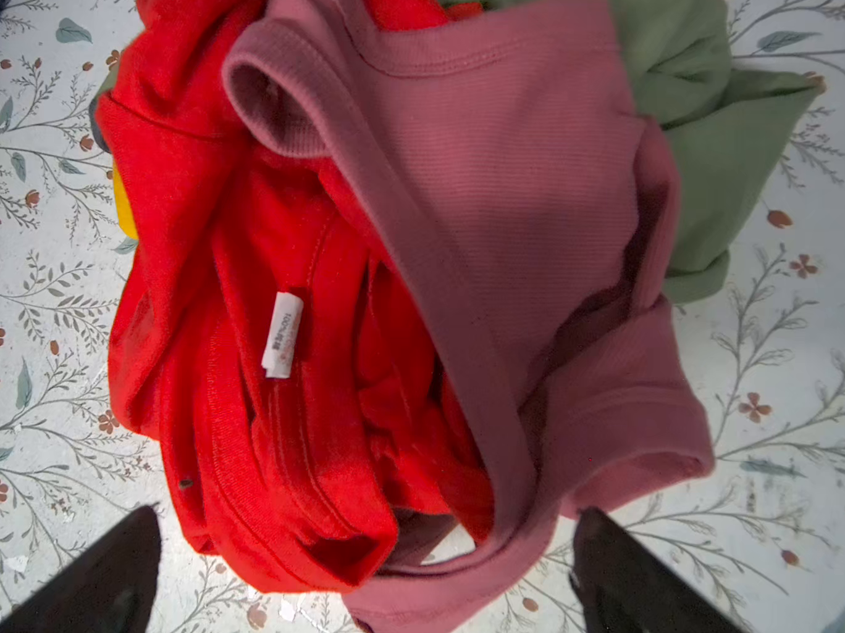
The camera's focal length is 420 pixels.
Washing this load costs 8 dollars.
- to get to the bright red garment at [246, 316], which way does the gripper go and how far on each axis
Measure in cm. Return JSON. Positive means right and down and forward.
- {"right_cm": -4.2, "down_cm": -1.5, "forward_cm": 6.7}
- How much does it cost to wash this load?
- Washing this load costs 8 dollars.
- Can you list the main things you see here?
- Red, dusty-pink and green clothes, patterned surface, dark gripper tips
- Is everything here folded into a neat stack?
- No, it's a crumpled pile.
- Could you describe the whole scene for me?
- A crumpled pile of clothes lies on a pale surface printed with leafy stems and small flowers. A red piece with a small white tag and a ribbed pink one are on top, with green fabric and a bit of yellow peeking out. Two dark, blurry gripper tips show at the bottom corners.
